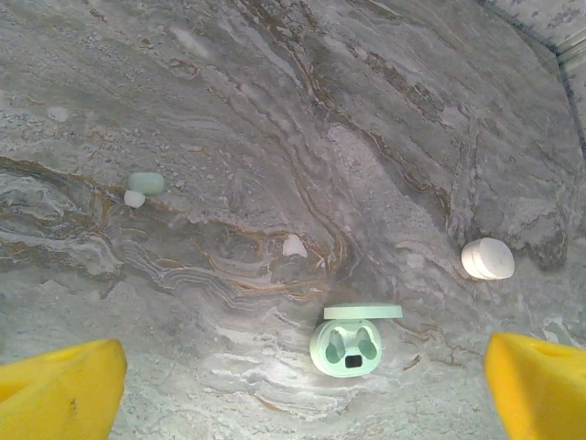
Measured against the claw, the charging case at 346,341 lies right.
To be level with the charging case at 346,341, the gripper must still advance one hundred thirty-one millimetres.
